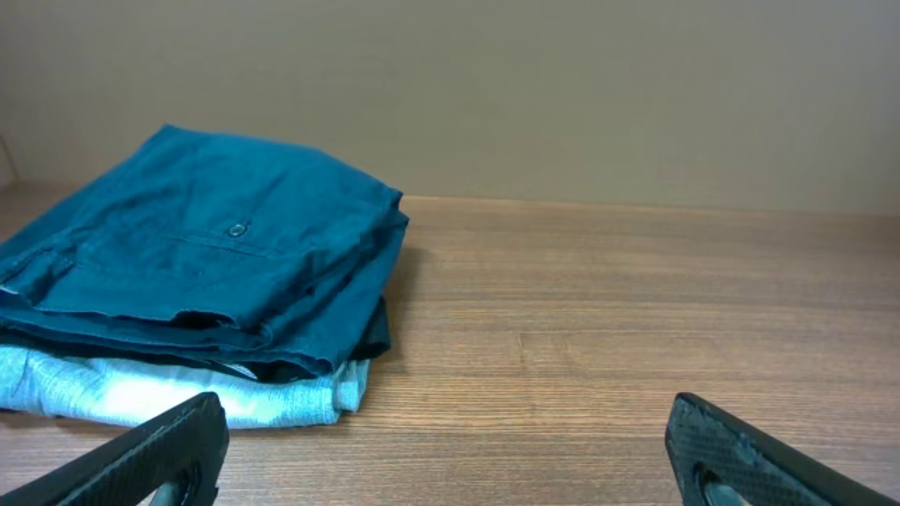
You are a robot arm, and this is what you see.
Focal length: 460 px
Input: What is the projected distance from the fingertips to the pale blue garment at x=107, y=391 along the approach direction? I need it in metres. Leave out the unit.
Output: 0.139
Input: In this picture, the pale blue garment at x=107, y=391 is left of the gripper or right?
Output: left
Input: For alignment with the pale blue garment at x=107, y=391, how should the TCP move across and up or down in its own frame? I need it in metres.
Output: left: 0.209 / down: 0.124
